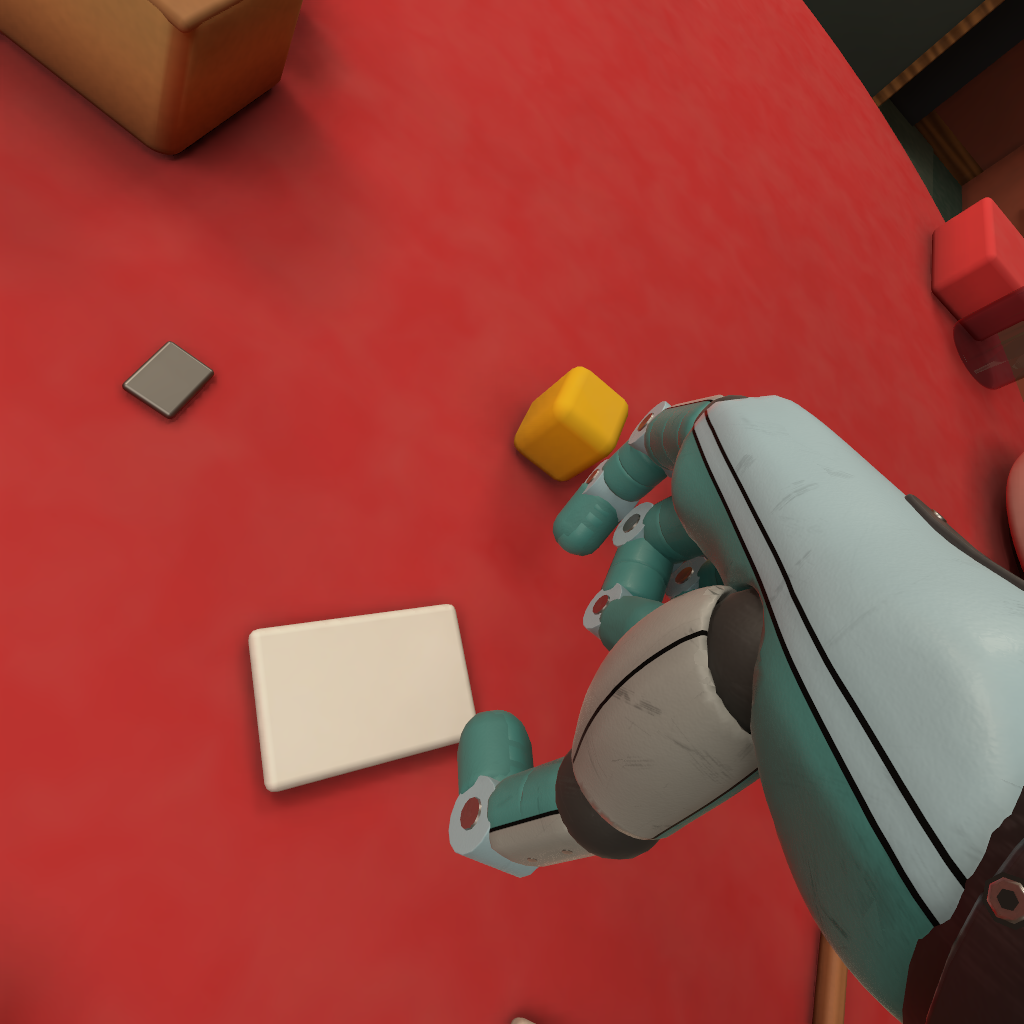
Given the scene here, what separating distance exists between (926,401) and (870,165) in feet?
1.149

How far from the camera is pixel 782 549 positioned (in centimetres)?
9.4

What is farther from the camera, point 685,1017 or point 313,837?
point 685,1017

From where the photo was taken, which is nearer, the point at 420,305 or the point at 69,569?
the point at 69,569

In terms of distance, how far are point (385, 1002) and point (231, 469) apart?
0.211 m

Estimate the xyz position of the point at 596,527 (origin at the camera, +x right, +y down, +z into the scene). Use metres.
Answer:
(0.026, 0.005, 0.198)

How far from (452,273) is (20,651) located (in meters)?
0.274

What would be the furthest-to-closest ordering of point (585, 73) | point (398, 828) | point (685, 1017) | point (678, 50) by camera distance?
point (678, 50), point (585, 73), point (685, 1017), point (398, 828)

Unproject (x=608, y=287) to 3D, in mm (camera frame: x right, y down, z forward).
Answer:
(66, -154, 448)

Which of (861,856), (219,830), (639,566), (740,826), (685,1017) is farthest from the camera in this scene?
(740,826)

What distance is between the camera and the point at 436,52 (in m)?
0.433

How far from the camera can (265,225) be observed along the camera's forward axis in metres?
0.319

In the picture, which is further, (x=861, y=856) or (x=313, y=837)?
(x=313, y=837)

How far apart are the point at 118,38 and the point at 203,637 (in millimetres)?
239

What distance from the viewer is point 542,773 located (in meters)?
0.133

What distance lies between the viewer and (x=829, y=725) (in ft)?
0.241

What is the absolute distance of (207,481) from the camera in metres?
0.265

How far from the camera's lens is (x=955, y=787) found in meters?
0.063

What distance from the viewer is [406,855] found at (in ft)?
0.846

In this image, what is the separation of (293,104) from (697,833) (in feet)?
1.450

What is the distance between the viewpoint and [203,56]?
26.8cm

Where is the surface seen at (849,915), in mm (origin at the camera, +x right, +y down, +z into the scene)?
(36, 43, 70)

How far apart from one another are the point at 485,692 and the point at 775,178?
60.9 cm
